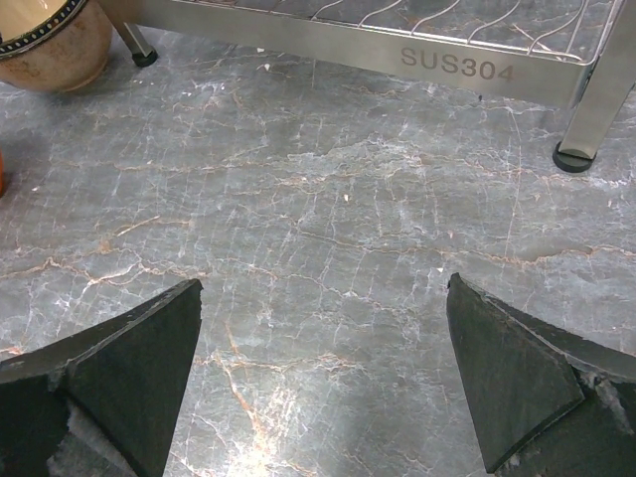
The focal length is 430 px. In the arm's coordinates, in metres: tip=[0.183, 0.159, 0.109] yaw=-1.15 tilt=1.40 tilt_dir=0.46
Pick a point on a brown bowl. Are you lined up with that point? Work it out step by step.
Brown bowl: at (50, 59)
Spot straight below the gripper: (364, 357)
Gap right in the picture ≈ -0.243 m
Gap up in the picture ≈ 0.245 m
Picture right, in the arm's axes = (cos(yaw), sin(yaw)) = (cos(-1.15), sin(-1.15)) = (0.408, -0.913)
Picture up, in the arm's axes = (-sin(yaw), cos(yaw)) = (0.913, 0.408)
Move = gap right · picture right + gap up · picture up = -0.243 · (0.408, -0.913) + 0.245 · (0.913, 0.408) = (0.125, 0.322) m
New position = tip + move = (0.183, 0.159) + (0.125, 0.322) = (0.308, 0.481) m
Distance to move = √(0.125² + 0.322²) = 0.345 m
Lined up (within 0.02 m)? 0.345 ≥ 0.02, so no
